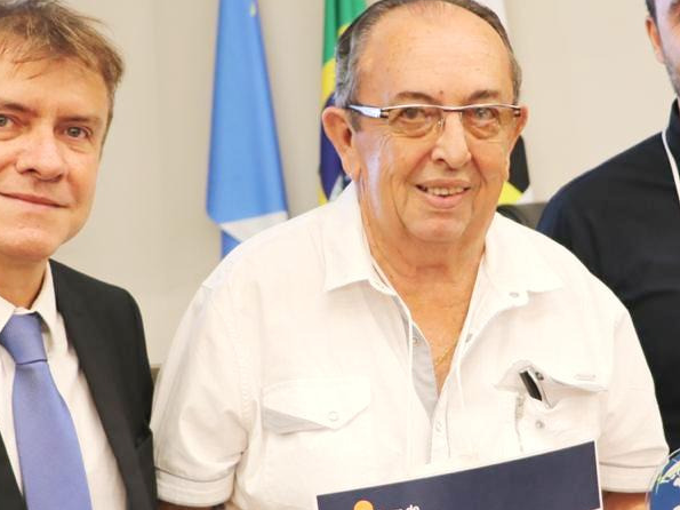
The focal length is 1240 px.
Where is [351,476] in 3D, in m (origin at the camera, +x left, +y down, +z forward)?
(-0.01, 0.26, 1.47)

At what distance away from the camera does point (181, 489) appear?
1.52 m

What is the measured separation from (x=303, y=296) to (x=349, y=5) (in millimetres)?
2716

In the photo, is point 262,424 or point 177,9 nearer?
point 262,424

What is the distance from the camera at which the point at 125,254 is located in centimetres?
414

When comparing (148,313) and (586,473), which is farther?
(148,313)

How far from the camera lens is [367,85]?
1604mm

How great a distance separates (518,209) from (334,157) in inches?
55.3

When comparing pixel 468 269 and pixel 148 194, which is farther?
pixel 148 194

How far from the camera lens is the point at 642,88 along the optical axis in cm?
453

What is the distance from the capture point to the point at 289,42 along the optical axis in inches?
170

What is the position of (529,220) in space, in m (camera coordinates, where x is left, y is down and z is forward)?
(-0.42, -0.08, 2.74)

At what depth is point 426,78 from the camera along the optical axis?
1553 millimetres

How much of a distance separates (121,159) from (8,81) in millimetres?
2713

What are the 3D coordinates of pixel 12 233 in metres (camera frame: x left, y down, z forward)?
(0.36, -0.02, 1.38)

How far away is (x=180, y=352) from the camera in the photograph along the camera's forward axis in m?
1.59

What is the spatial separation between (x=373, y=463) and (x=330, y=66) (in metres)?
2.79

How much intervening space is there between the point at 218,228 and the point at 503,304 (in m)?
2.72

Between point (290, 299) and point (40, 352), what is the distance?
0.32 m

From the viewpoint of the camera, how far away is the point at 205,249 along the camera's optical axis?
4260 millimetres

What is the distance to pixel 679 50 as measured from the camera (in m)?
1.94
